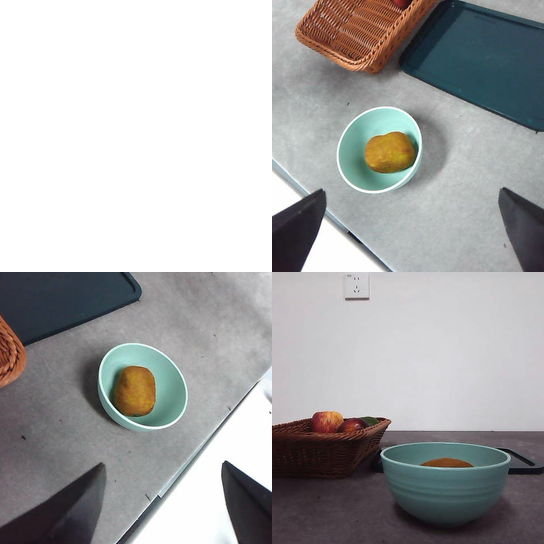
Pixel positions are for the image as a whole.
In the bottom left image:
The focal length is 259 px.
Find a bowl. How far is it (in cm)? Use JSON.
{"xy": [175, 392], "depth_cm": 36.5}
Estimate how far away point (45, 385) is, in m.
0.32
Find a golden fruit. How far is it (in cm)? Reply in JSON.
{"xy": [134, 390], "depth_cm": 32.4}
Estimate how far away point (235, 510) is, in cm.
10.3
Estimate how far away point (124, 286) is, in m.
0.46
